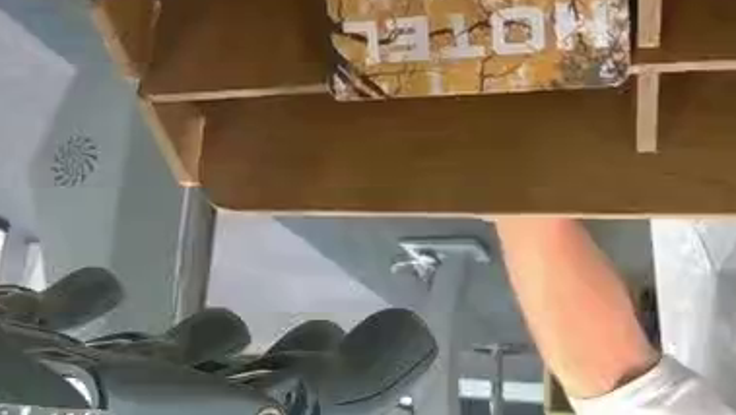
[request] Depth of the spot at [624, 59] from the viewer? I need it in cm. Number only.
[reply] 15.4
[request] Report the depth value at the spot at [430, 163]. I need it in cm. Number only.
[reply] 19.4
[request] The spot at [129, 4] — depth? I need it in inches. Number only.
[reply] 7.0
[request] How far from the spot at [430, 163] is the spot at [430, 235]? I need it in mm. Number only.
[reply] 2402
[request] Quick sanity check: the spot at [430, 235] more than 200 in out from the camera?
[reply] no
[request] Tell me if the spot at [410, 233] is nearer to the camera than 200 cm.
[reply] no
